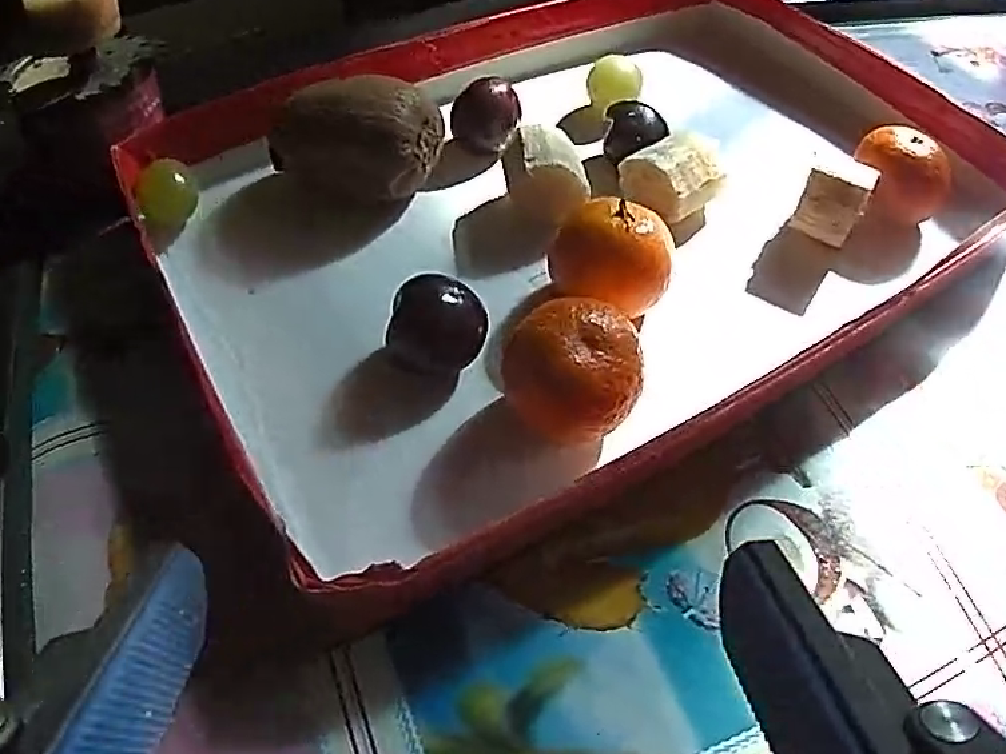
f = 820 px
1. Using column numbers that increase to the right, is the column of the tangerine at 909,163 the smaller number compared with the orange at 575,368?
no
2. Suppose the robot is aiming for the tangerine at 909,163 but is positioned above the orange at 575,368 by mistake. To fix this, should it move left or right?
right
